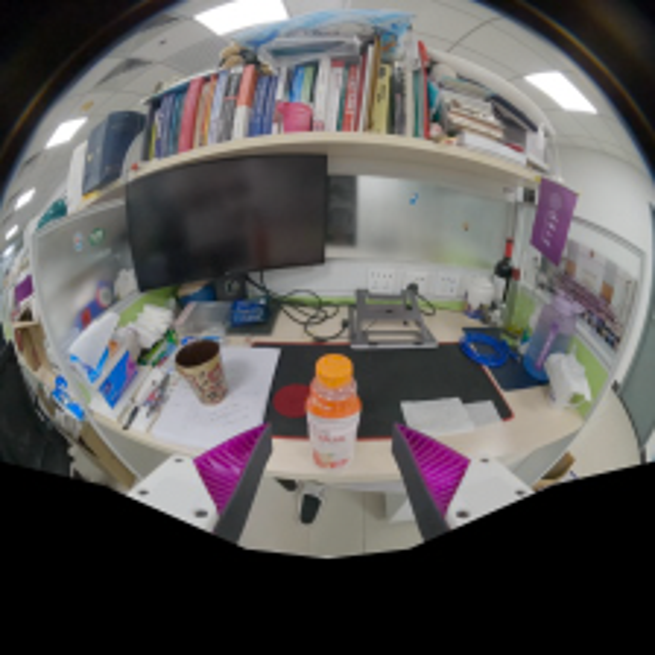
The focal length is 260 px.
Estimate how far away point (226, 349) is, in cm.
61.0
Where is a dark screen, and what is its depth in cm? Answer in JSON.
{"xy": [229, 214], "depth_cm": 57.5}
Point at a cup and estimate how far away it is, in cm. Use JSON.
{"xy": [203, 369], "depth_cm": 39.0}
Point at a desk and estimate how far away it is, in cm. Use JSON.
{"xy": [440, 390], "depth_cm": 49.4}
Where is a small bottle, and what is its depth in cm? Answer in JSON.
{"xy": [334, 413], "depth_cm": 27.4}
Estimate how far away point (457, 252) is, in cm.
76.8
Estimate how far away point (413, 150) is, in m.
0.43
